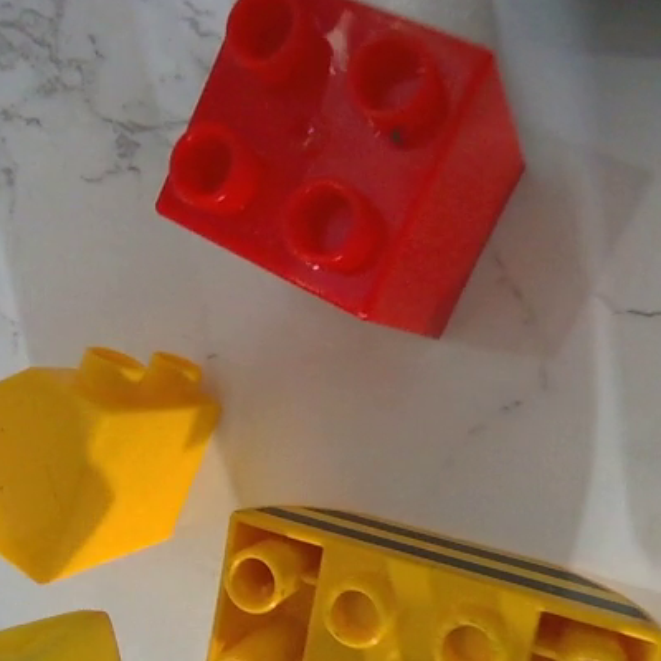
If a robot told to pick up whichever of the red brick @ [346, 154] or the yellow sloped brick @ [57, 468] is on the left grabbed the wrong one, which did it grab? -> the red brick
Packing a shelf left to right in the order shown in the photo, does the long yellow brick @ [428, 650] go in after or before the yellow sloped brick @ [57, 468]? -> after
